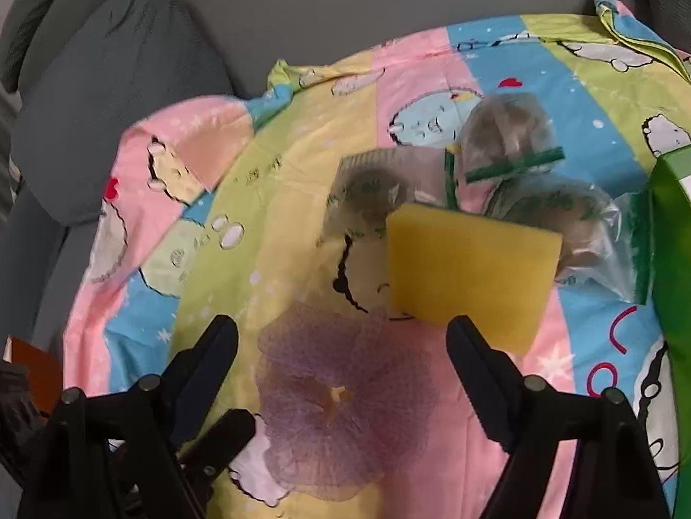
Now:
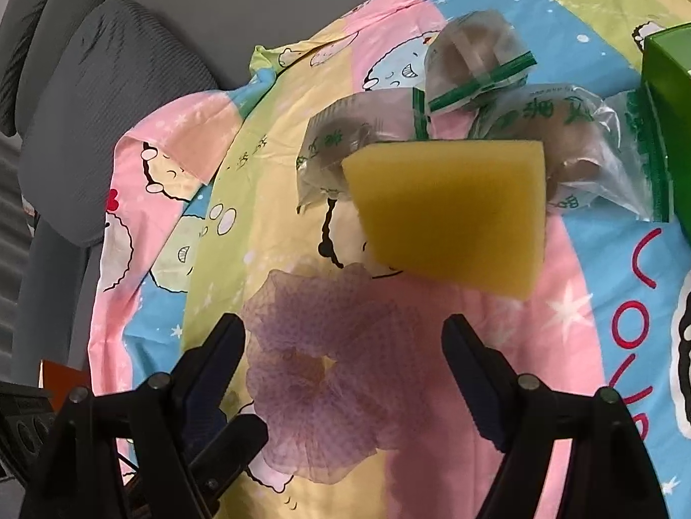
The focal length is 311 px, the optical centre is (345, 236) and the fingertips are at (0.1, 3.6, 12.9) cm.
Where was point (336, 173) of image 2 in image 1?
[368, 221]
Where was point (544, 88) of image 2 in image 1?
[566, 182]
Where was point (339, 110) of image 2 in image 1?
[378, 160]
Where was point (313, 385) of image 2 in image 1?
[325, 411]
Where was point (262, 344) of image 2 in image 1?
[278, 369]
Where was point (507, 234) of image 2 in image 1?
[518, 303]
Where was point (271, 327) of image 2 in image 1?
[291, 355]
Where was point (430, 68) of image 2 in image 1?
[472, 140]
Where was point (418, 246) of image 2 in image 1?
[440, 302]
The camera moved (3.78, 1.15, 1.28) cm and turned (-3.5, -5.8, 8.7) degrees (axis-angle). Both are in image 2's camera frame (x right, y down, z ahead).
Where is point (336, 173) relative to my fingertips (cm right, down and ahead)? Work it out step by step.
Same point in image 1: (368, 221)
Lens distortion: small
Without the rotation = (368, 221) rotated by (3.5, 5.8, -8.7) degrees = (396, 196)
Parallax in x = 396 − 336 = 60 px
Pixels from centre = 396 − 345 = 51 px
Depth = (focal length × move right − pixels from centre × move ahead) ÷ parallax = (311 × 3.78 − 51 × 1.28) ÷ 60 = (1175.58 − 65.28) ÷ 60 = 1110.3 ÷ 60 = 18.5 cm
Right of the camera = (x − centre x) × depth ÷ focal length = (336 − 345) × 18.5 ÷ 311 = -0.5 cm
Down from the camera = (y − centre y) × depth ÷ focal length = (173 − 236) × 18.5 ÷ 311 = -3.7 cm
Offset = (right, down, depth) − fingertips = (-0.5, -3.7, 18.5) − (0.1, 3.6, 12.9) = (-0.6, -7.3, 5.6) cm
Is that point where the fingertips would close? no
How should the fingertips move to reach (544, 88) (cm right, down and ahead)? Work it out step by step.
Same point in image 1: (566, 182)
Lens distortion: too large to triangulate
Depth ≈ 11.1 cm
Right of the camera ≈ 9.3 cm
Down from the camera ≈ -6.9 cm
Offset = (right, down, depth) − fingertips = (9.3, -6.9, 11.1) − (0.1, 3.6, 12.9) = (9.2, -10.5, -1.8) cm
Is that point where the fingertips would close? no
